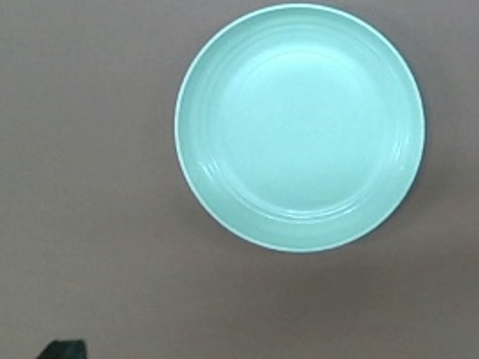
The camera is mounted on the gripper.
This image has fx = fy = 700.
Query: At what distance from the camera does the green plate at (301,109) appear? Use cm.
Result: about 57.0 cm
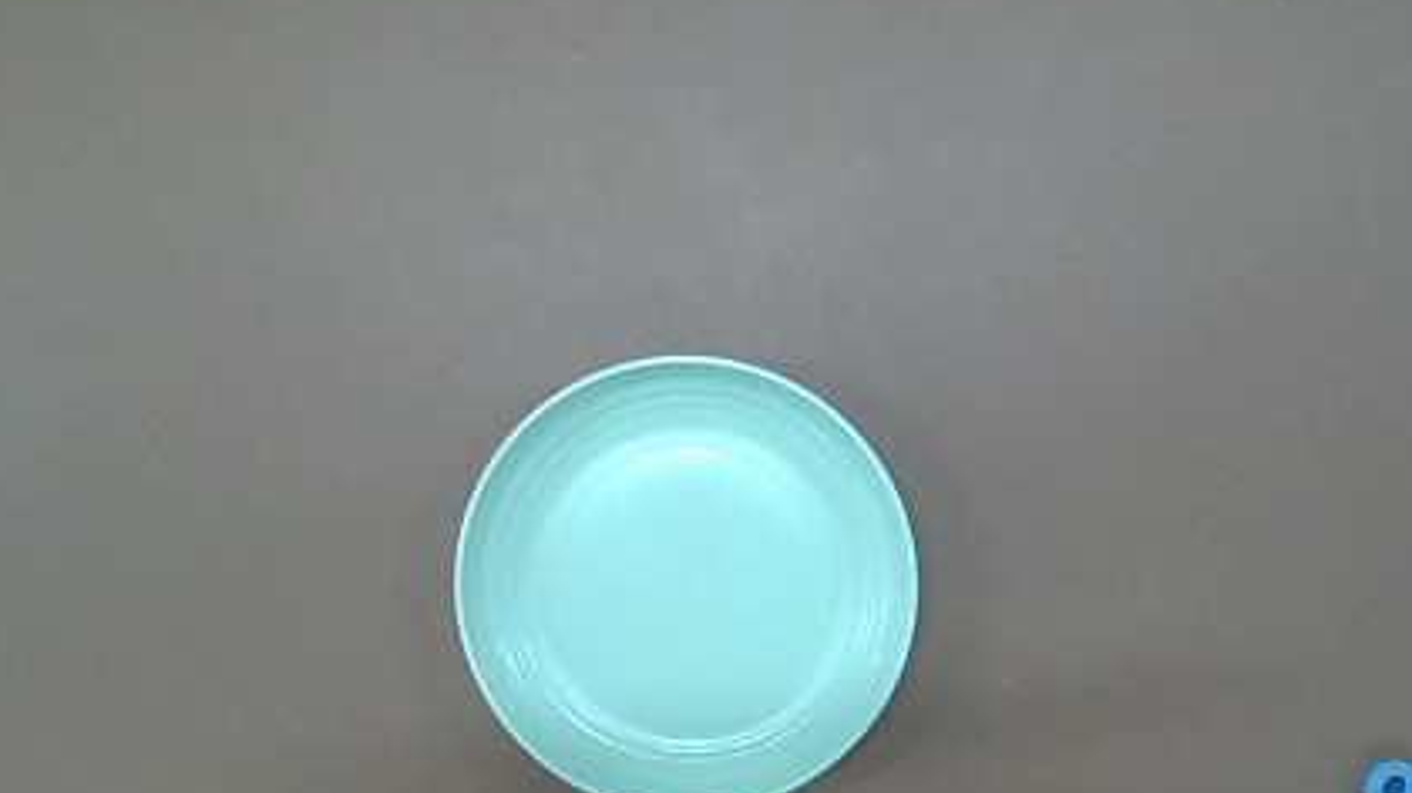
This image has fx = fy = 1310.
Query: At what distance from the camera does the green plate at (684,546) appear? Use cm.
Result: about 57.4 cm
